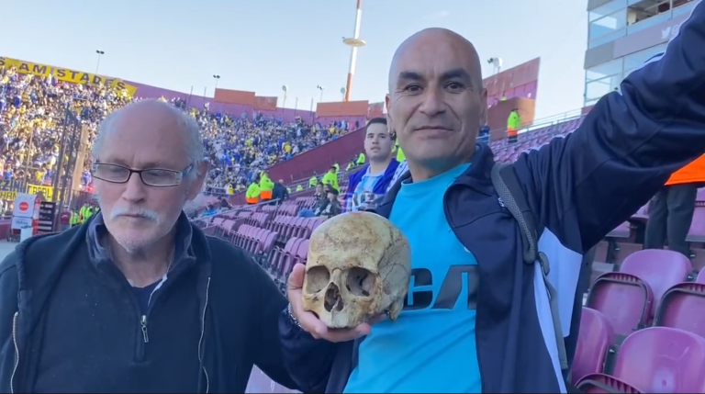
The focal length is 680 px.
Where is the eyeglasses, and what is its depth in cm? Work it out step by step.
Location: (144, 174)
Endpoints: (91, 171), (189, 172)
Size in pixels = sqrt((189 - 91)**2 + (172 - 171)**2) = 98 px
True size ~ 15.4 cm
Distance from the camera = focal length * true size / size in pixels = 680 * 15.4 / 98 = 106.9 cm
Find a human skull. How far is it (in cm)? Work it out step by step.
Location: (356, 270)
Endpoints: (326, 324), (385, 219)
Size in pixels = sqrt((385 - 326)**2 + (324 - 219)**2) = 120 px
True size ~ 15.2 cm
Distance from the camera = focal length * true size / size in pixels = 680 * 15.2 / 120 = 86.1 cm
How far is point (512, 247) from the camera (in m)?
0.878
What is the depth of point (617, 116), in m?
0.876
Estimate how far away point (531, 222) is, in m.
0.886
